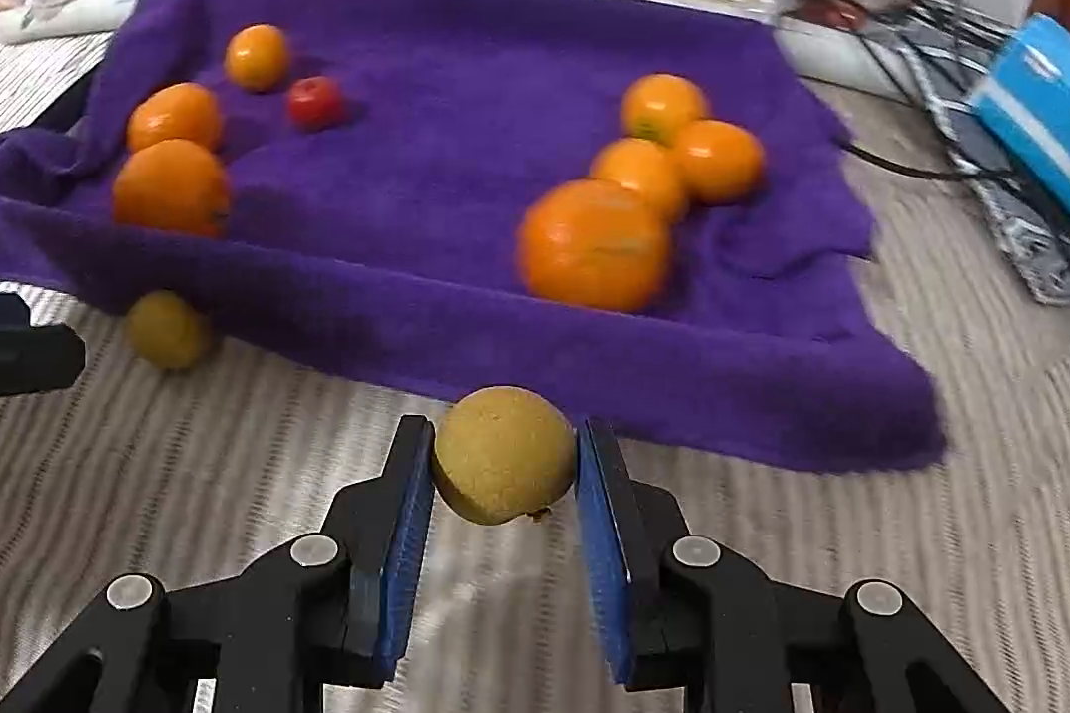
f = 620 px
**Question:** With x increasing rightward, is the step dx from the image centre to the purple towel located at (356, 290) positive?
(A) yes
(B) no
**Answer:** (B) no

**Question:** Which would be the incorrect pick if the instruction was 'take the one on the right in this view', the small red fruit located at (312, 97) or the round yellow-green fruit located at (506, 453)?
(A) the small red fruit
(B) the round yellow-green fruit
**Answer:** (A) the small red fruit

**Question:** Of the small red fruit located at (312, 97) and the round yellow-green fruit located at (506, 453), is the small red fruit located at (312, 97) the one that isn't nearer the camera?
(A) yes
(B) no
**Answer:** (A) yes

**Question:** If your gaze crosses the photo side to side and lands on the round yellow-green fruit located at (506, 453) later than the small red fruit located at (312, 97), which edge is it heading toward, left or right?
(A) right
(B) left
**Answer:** (A) right

